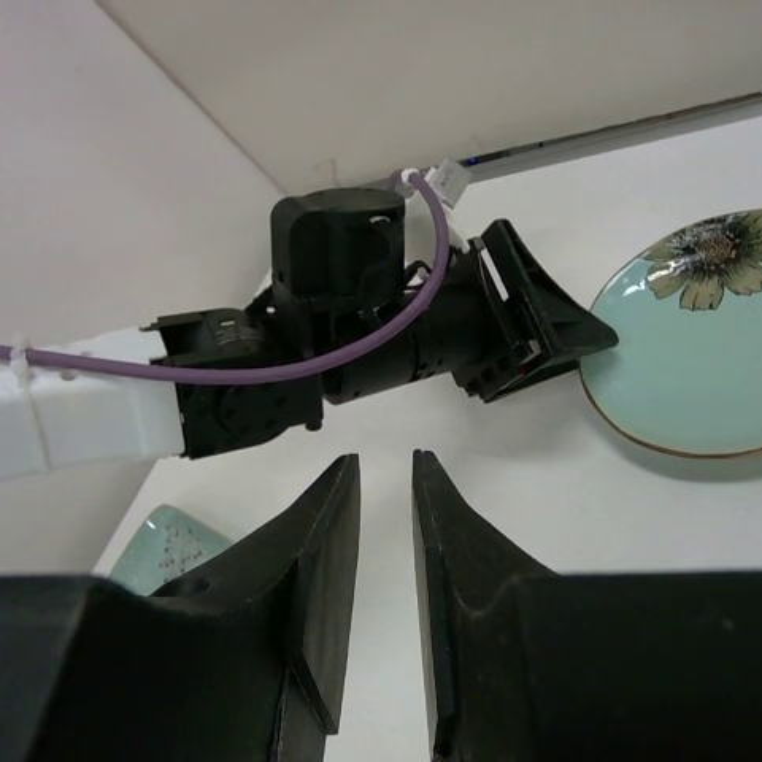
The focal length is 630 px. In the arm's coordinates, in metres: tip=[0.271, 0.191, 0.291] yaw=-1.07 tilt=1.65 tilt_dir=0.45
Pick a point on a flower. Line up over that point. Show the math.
Flower: at (716, 254)
Spot straight below the gripper: (701, 740)
Offset right in the image ≈ 0.115 m
Offset up in the image ≈ 0.293 m
Image right, in the arm's axes = (cos(yaw), sin(yaw)) = (cos(-1.07), sin(-1.07)) = (0.480, -0.877)
Image up, in the arm's axes = (-sin(yaw), cos(yaw)) = (0.877, 0.480)
Move = offset right × image right + offset up × image up = 0.115 × (0.480, -0.877) + 0.293 × (0.877, 0.480) = (0.312, 0.040) m
Goal = tip + move = (0.271, 0.191) + (0.312, 0.040) = (0.583, 0.231) m
Length of the move = √(0.312² + 0.040²) = 0.315 m
Lined up already (within 0.02 m)? 0.315 ≥ 0.02, so no
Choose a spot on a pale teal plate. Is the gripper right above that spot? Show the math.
Pale teal plate: at (759, 321)
Spot straight below the gripper: (701, 740)
Offset right in the image ≈ 0.116 m
Offset up in the image ≈ 0.225 m
Image right, in the arm's axes = (cos(yaw), sin(yaw)) = (cos(-1.07), sin(-1.07)) = (0.480, -0.877)
Image up, in the arm's axes = (-sin(yaw), cos(yaw)) = (0.877, 0.480)
Move = offset right × image right + offset up × image up = 0.116 × (0.480, -0.877) + 0.225 × (0.877, 0.480) = (0.253, 0.006) m
Goal = tip + move = (0.271, 0.191) + (0.253, 0.006) = (0.524, 0.197) m
Length of the move = √(0.253² + 0.006²) = 0.253 m
Lined up (within 0.02 m)? 0.253 ≥ 0.02, so no
